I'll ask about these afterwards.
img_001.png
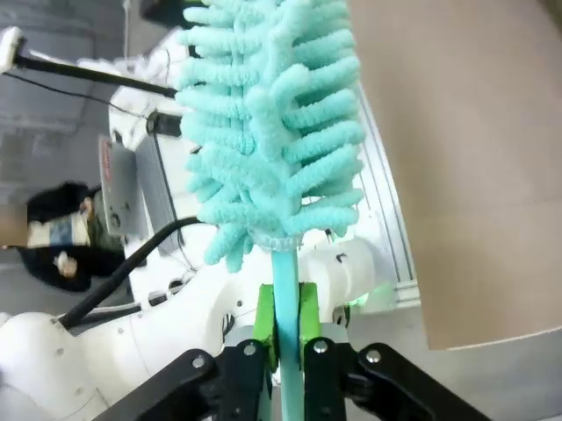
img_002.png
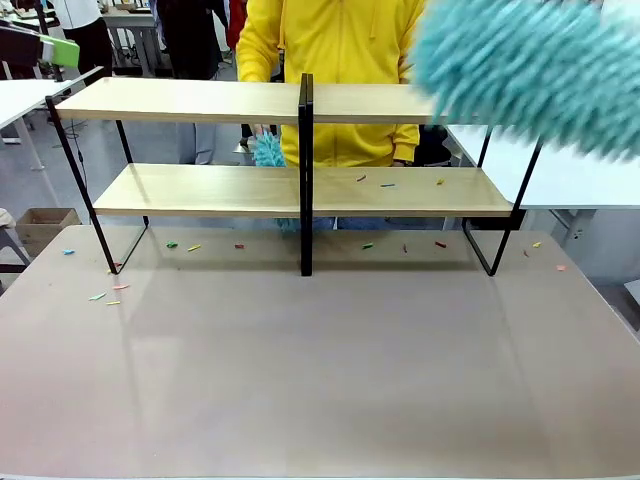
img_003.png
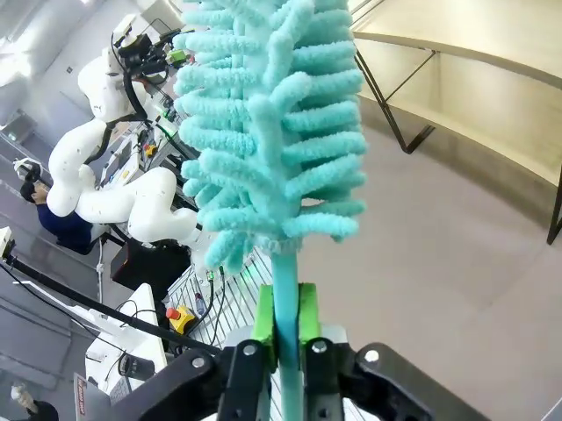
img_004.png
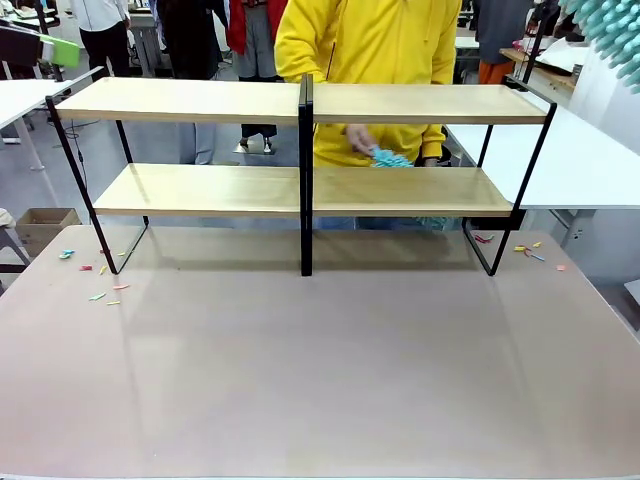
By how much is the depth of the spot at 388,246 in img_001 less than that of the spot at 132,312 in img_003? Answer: 42.8 centimeters.
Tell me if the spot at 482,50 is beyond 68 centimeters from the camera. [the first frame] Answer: No.
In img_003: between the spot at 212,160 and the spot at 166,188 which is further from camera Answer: The spot at 166,188.
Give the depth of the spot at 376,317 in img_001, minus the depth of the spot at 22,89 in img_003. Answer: -223.4 centimeters.
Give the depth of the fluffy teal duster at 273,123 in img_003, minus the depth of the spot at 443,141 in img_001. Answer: -40.5 centimeters.
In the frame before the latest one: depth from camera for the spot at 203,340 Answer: 97.9 centimeters.
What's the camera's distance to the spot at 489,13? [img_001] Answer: 41.5 centimeters.
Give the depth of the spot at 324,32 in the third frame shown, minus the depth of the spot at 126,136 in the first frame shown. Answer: -105.5 centimeters.
